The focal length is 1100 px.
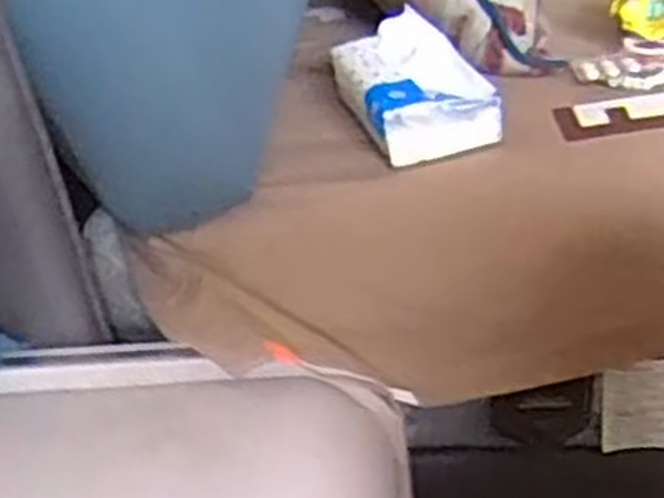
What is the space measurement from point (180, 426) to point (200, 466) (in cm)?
3.8

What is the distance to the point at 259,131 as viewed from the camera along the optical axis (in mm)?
983

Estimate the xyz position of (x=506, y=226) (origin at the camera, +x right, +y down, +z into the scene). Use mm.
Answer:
(126, -17, 785)

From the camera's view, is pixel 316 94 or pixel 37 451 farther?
pixel 316 94

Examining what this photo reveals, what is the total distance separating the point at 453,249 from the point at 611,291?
0.117 meters

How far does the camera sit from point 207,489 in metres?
0.639

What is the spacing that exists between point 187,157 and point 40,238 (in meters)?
0.265

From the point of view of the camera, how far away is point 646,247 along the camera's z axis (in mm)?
777

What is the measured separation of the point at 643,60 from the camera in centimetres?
89.9

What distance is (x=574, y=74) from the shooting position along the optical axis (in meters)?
0.898

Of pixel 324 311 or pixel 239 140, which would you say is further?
pixel 239 140

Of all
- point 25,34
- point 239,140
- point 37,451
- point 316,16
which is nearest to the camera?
point 37,451

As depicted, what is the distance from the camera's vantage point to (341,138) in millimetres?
844

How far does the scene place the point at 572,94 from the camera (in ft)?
2.841

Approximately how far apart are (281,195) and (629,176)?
0.826ft

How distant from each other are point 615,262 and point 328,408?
0.233 metres

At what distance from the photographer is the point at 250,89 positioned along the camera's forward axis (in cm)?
95.6

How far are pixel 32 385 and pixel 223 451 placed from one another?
0.159 metres

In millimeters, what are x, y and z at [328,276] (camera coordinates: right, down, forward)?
(-2, 19, 779)

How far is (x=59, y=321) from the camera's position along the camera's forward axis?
0.758 metres

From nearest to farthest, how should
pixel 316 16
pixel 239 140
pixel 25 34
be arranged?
1. pixel 25 34
2. pixel 239 140
3. pixel 316 16

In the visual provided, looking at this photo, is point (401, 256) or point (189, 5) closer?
point (401, 256)

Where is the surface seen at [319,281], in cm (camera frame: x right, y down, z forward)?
(-0.9, 2.2, 77.7)
